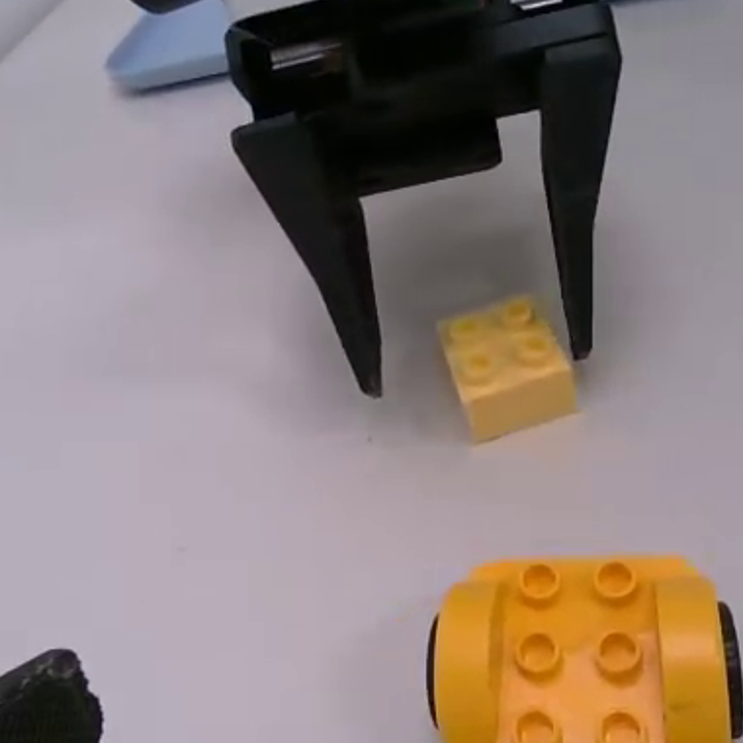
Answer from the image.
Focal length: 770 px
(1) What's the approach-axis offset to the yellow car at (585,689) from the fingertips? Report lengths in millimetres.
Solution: Looks like 42 mm.
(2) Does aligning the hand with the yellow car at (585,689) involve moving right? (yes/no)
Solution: Yes
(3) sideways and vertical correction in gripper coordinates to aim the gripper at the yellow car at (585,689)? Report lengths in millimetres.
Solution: Move 26 mm right and 42 mm down.
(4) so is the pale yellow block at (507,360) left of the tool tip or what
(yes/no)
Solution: No
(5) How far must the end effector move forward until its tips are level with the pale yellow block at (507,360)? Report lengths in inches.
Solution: Around 5.3 in to go.
